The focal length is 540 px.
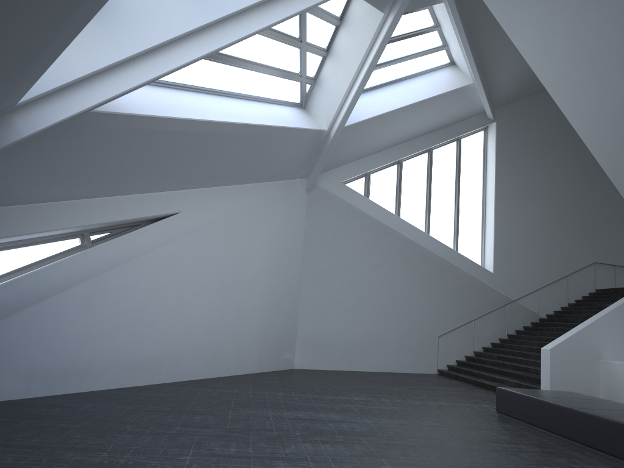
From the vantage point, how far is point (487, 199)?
2079 cm

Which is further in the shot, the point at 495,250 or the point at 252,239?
the point at 495,250

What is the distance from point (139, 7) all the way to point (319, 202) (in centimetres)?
1029

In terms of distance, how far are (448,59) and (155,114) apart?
12.1 metres

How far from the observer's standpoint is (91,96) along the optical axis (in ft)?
25.2

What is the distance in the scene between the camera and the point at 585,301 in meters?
20.7

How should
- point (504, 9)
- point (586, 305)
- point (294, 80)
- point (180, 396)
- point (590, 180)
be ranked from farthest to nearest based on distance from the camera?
point (590, 180) → point (586, 305) → point (294, 80) → point (504, 9) → point (180, 396)

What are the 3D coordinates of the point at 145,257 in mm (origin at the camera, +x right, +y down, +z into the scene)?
(-3304, 467, 10752)

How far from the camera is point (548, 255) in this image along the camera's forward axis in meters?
21.1

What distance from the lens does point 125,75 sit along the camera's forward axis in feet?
26.1

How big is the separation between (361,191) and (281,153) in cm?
509

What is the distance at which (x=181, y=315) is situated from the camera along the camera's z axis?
1175 centimetres

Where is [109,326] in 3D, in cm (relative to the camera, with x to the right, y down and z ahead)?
(-371, 169, 989)

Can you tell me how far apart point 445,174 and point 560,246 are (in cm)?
560

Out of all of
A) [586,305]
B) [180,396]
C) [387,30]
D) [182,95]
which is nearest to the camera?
[180,396]

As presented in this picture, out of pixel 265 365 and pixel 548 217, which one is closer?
pixel 265 365

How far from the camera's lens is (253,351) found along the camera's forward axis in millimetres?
14417

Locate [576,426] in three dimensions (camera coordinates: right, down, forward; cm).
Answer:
(360, 262, 737)

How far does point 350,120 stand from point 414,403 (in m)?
8.79

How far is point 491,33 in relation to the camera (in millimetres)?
16354

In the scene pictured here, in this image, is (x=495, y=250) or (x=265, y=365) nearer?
(x=265, y=365)

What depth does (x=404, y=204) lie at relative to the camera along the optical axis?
1953cm

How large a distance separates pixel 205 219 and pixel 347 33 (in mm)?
6008
